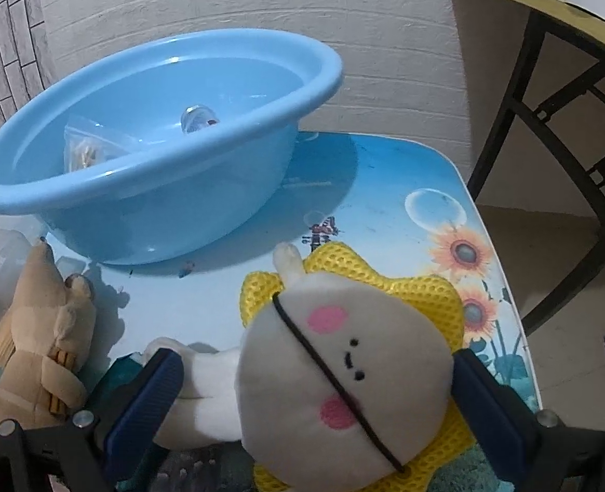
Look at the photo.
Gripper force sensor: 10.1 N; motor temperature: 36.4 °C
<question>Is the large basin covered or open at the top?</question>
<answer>The basin is open at the top.</answer>
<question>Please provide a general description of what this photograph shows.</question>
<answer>The photograph shows a gripper around a white plush doll with a yellow border on its head, above a decorated table that also holds a light blue basin and a brown plush toy.</answer>
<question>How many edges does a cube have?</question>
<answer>A cube has twelve edges.</answer>
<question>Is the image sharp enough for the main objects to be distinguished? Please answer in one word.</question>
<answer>Yes</answer>
<question>distance camera the blue basin @ (152, 198)
Round it. Reply in plain English.</question>
<answer>Around 13 cm.</answer>
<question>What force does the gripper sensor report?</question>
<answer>The gripper sensor reports a force of 10.1 N.</answer>
